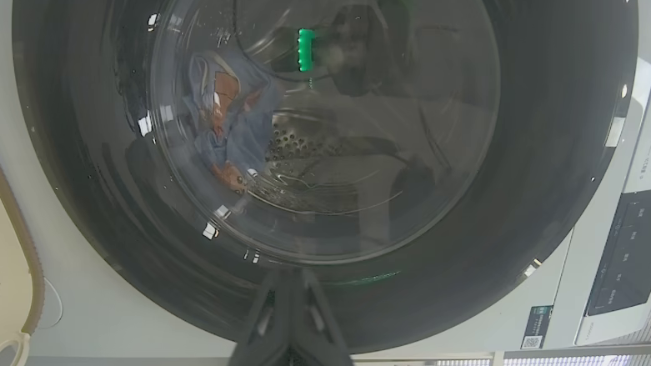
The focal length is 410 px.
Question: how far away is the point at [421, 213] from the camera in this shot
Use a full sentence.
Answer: In camera coordinates, the point at [421, 213] has a depth of 380 millimeters.

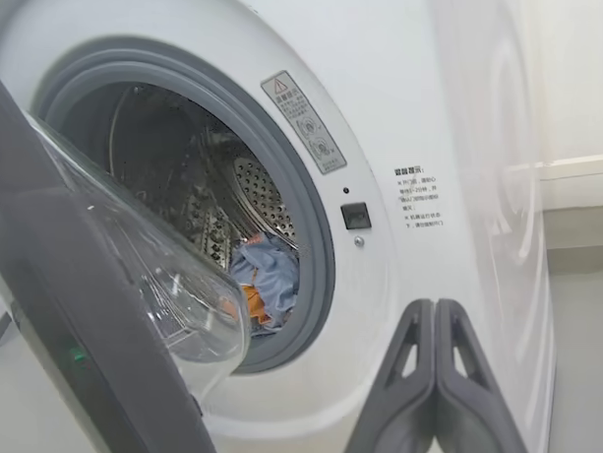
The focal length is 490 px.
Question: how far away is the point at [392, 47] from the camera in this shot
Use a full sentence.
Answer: In camera coordinates, the point at [392, 47] has a depth of 310 millimeters.

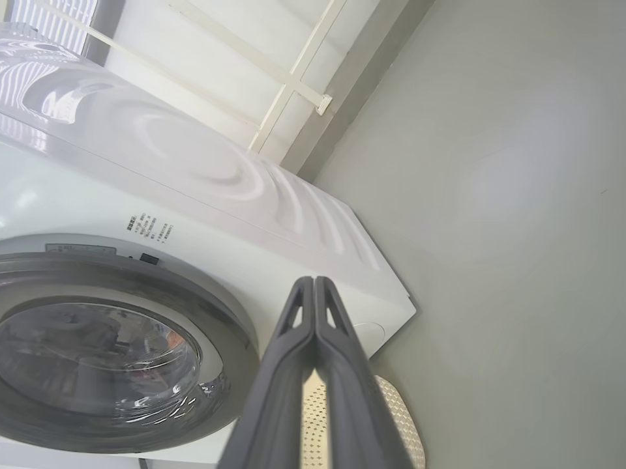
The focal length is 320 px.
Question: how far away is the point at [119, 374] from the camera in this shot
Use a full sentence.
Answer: In camera coordinates, the point at [119, 374] has a depth of 554 millimeters.

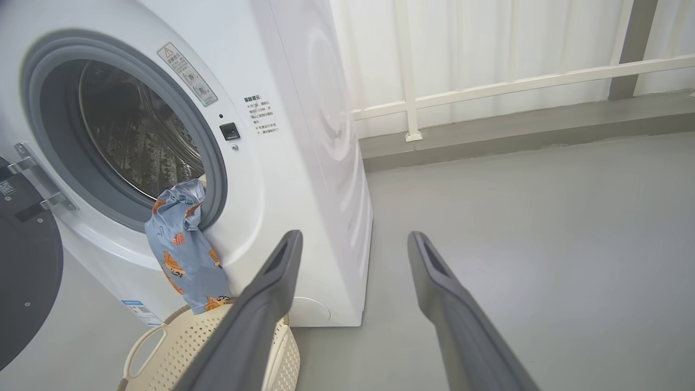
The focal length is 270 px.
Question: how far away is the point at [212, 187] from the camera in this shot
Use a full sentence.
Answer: In camera coordinates, the point at [212, 187] has a depth of 420 millimeters.

